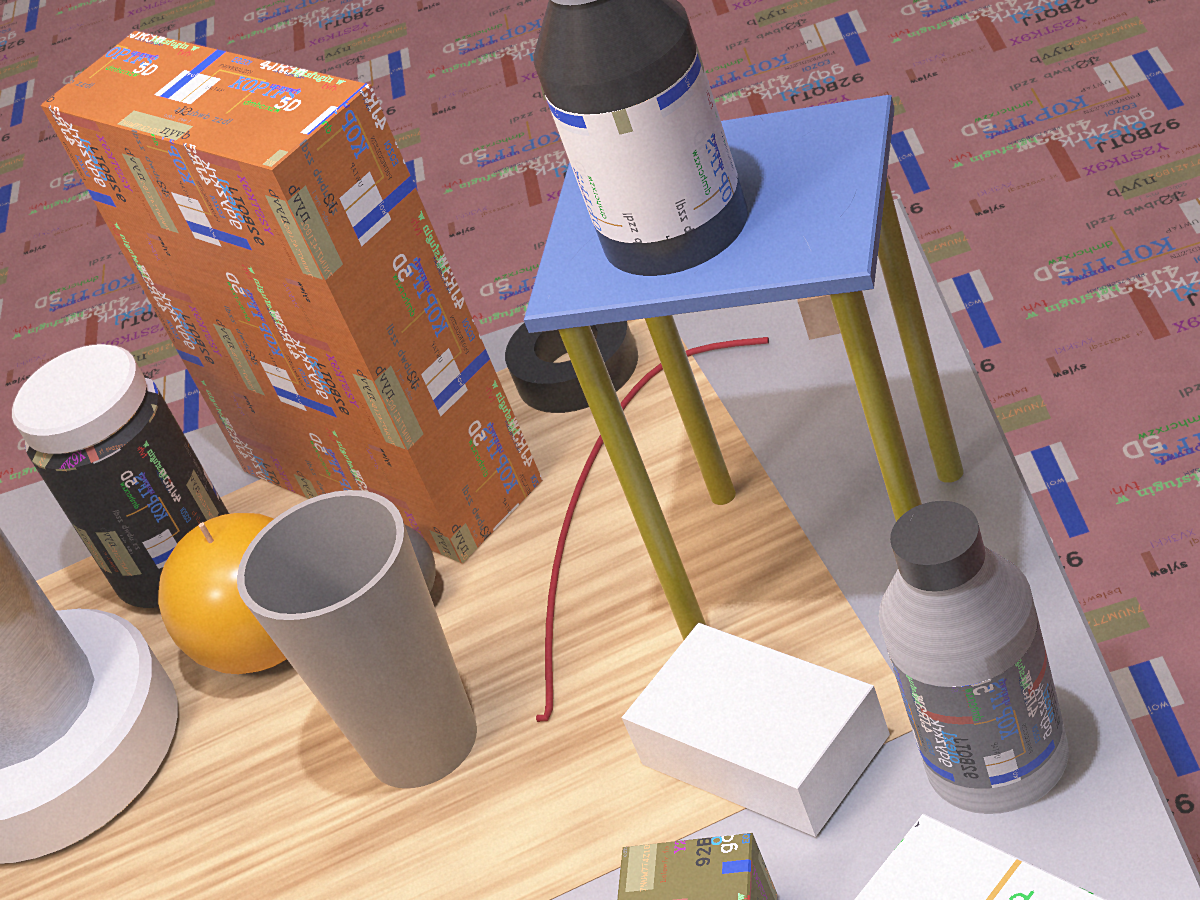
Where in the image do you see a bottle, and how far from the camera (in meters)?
(971, 664), 0.731 meters

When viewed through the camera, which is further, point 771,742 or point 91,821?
point 91,821

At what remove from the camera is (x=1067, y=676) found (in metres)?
0.821

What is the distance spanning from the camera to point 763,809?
810 mm

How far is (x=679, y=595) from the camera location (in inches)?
34.08

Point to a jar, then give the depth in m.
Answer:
(115,464), 0.946 m

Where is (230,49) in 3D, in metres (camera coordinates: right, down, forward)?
(-0.500, -0.542, 2.920)

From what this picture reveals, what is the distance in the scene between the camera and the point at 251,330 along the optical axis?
0.944 m

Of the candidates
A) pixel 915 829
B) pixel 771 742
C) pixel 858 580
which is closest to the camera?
pixel 915 829

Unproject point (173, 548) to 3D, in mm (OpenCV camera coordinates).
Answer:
(-194, 45, 982)

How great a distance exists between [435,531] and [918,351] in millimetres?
235

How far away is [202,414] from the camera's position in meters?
2.316

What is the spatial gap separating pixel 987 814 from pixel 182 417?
1.655 metres

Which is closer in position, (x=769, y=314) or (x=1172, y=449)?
(x=769, y=314)

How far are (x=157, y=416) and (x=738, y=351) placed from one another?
27.2 cm

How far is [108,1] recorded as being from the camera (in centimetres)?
314.7

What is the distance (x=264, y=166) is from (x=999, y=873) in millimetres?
425

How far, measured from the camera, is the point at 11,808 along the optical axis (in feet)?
2.921

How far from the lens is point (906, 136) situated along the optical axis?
230.6 centimetres
